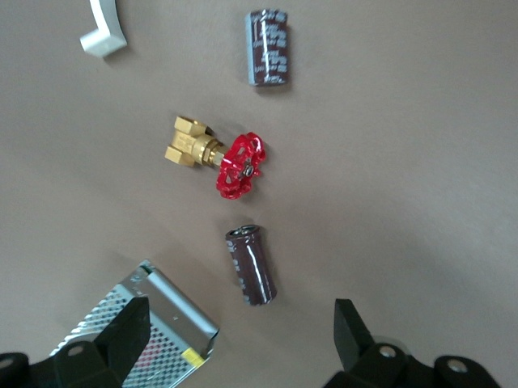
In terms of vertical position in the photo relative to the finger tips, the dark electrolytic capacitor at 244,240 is further up.
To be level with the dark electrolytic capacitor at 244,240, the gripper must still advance 9 centimeters.
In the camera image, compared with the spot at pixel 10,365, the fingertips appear higher.
